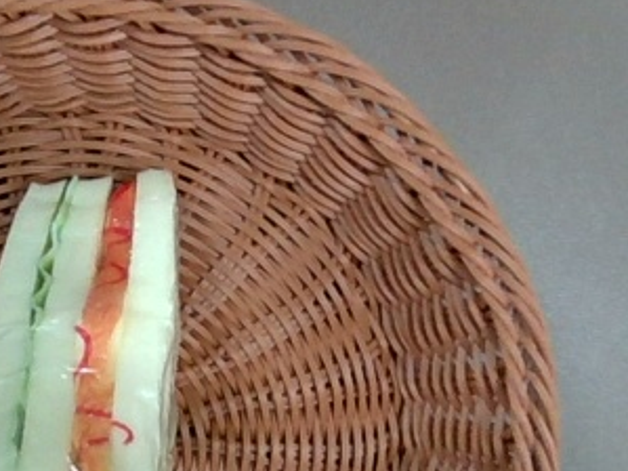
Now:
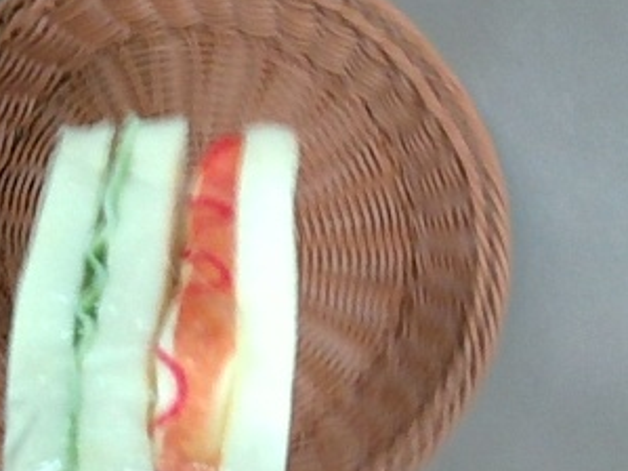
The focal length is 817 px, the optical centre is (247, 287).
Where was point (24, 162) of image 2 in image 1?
out of view
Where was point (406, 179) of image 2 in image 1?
[390, 330]
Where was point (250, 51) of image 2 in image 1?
[160, 148]
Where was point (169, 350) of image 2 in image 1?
moved
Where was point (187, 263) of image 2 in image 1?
moved
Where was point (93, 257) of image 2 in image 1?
moved
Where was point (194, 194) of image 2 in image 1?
moved
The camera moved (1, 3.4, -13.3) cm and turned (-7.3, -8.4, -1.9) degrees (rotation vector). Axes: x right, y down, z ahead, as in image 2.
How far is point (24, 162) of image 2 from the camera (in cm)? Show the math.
Match in image 1: out of view, so can't triangulate
Estimated depth ≈ 41.4 cm
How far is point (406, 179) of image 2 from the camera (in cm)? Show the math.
Match in image 1: (390, 330)
Lens distortion: small
Corrected for the turn = (390, 330) rotated by (7.3, 8.4, 1.9) degrees = (518, 232)
Disparity in x = 518 - 406 = 112 px
Pixels from centre = 518 - 247 = 271 px
Depth = (focal length · move right - pixels from centre · move ahead) / disparity = (817 · 1 - 271 · (-13.3)) / 112 = (817 - (-3604.3)) / 112 = 4421.3 / 112 = 39.5 cm
